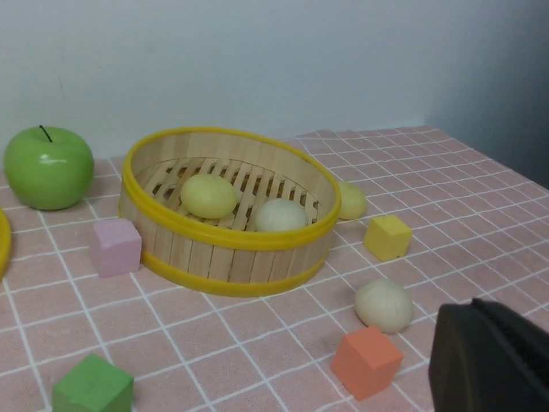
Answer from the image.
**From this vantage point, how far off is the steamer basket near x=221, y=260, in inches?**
Maybe 17.1 in.

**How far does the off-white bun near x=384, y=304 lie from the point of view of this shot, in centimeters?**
I'd say 44.5 cm.

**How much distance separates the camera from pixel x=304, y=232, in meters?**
About 0.454 m from the camera.

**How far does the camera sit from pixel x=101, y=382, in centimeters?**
Around 30.4 cm.

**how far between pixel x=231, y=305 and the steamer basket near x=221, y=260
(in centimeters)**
My estimate is 4.1 cm.

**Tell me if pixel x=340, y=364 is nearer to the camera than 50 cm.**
yep

